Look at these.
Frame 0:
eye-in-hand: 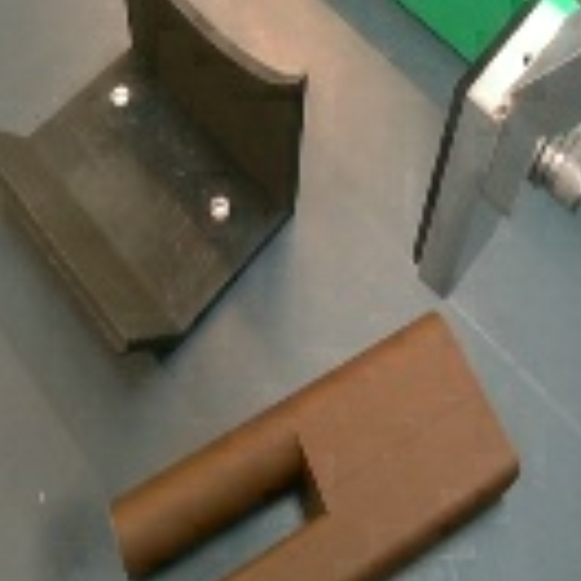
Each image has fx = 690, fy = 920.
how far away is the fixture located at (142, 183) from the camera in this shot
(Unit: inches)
Measured from the camera, the fixture located at (142, 183) is 13.3 in away.

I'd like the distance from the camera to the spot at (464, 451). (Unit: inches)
The spot at (464, 451) sits 11.0 in from the camera.

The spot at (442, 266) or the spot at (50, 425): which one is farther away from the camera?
Of the pair the spot at (442, 266) and the spot at (50, 425), the one farther out is the spot at (50, 425).

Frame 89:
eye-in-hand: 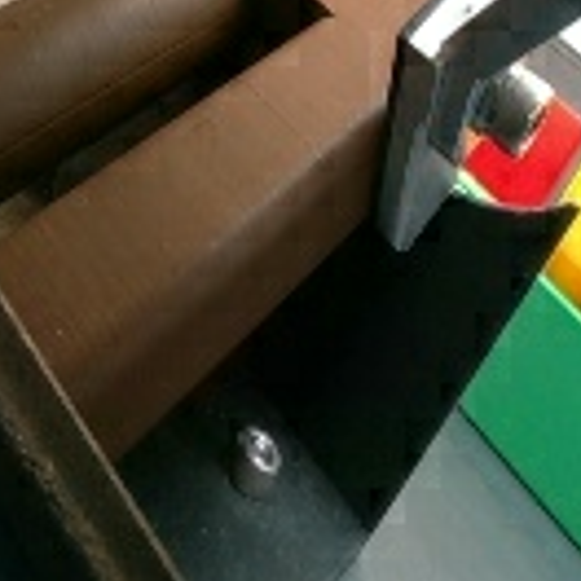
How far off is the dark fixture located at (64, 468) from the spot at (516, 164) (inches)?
The spot at (516, 164) and the dark fixture located at (64, 468) are 13.5 in apart.

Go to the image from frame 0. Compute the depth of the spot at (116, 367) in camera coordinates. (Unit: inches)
Seen from the camera, the spot at (116, 367) lies at a depth of 12.1 in.

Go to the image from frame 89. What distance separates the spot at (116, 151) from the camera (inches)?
The spot at (116, 151) appears at a camera distance of 5.7 in.

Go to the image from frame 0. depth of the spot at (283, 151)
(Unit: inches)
The distance from the camera to the spot at (283, 151) comes out to 12.3 in.

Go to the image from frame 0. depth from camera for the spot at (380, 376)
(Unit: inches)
The camera is separated from the spot at (380, 376) by 11.3 in.

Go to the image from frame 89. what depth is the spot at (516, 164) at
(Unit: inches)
The spot at (516, 164) is at a depth of 14.5 in.

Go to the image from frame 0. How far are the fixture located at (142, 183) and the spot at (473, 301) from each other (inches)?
The vector from the fixture located at (142, 183) to the spot at (473, 301) has a length of 6.5 in.

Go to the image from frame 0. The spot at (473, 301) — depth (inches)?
The range from the camera to the spot at (473, 301) is 13.1 in.

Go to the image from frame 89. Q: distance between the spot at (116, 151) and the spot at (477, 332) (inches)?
The vector from the spot at (116, 151) to the spot at (477, 332) has a length of 3.2 in.

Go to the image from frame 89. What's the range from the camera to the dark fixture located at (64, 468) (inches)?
The scene depth at the dark fixture located at (64, 468) is 2.5 in.

